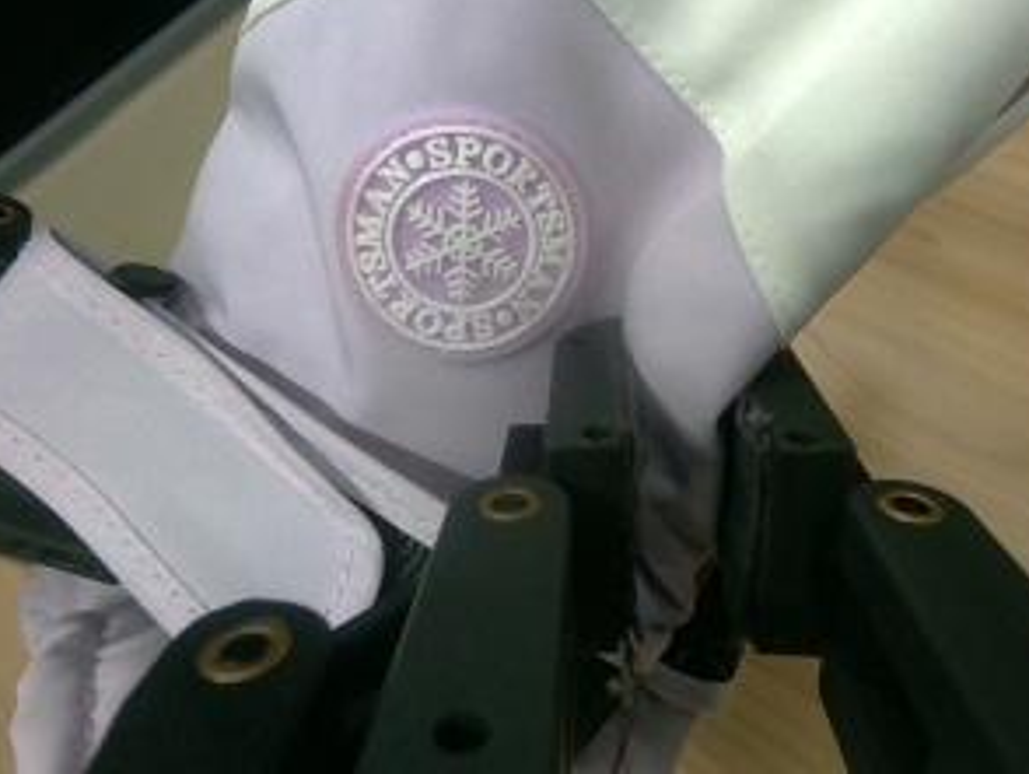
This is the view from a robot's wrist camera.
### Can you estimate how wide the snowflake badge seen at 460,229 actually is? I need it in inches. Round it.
I'd say 1 in.

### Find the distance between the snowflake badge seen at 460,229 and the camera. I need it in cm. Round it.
I'd say 9 cm.

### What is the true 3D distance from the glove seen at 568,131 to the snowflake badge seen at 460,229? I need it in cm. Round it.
The distance is about 2 cm.

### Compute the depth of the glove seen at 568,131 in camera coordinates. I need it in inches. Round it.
4 in from the camera.

